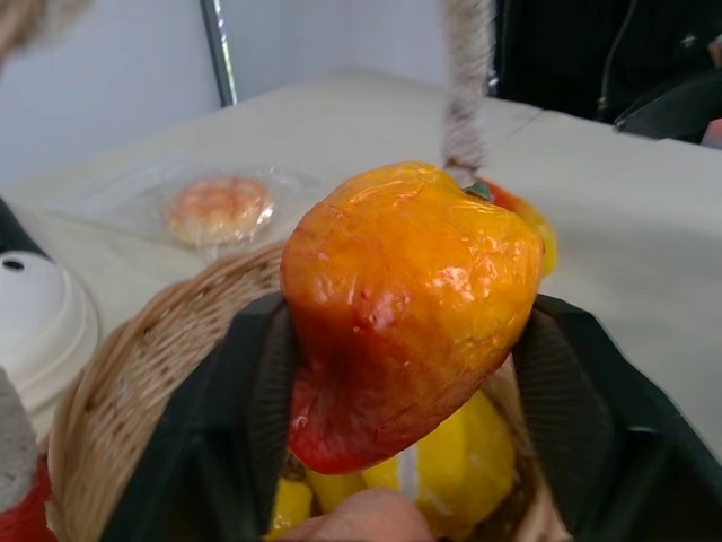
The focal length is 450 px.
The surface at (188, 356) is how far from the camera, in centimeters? 23.4 centimeters
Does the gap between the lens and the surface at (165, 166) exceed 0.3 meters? Yes
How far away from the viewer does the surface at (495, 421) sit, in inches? 7.8 inches
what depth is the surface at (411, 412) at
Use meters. 0.086 meters
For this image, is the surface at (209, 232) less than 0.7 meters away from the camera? Yes
